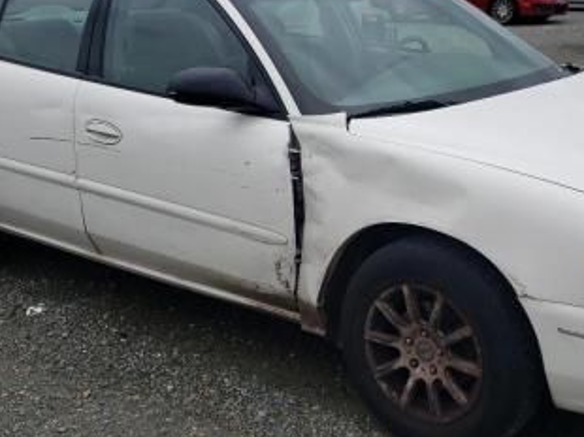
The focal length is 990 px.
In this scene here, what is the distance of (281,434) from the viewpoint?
329 centimetres

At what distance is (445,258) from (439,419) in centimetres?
52

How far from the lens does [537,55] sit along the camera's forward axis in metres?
4.08

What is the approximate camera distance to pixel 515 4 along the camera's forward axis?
19.4 meters

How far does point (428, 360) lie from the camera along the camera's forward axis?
3.00 m

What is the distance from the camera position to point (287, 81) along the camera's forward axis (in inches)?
130

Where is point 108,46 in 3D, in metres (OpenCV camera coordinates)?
(-0.71, -0.67, 3.91)

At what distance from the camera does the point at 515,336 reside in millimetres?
2765

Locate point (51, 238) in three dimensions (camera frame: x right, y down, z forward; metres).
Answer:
(-1.01, 0.08, 4.28)

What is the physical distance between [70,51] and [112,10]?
0.81 ft

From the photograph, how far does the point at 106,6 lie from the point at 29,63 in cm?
47

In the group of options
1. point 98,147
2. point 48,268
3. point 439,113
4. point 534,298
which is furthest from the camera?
point 48,268

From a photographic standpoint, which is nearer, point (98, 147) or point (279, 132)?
point (279, 132)

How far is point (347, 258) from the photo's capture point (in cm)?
321

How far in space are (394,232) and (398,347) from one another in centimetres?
36

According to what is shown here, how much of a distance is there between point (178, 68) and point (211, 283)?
795mm

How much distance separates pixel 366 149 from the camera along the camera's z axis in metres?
3.04

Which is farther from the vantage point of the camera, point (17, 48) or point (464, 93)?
point (17, 48)

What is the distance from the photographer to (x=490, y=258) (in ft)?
9.05

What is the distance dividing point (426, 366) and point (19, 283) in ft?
7.83

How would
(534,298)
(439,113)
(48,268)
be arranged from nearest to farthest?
(534,298)
(439,113)
(48,268)

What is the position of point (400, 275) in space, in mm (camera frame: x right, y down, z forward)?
(327, 173, 2977)

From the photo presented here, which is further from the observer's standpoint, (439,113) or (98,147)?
(98,147)
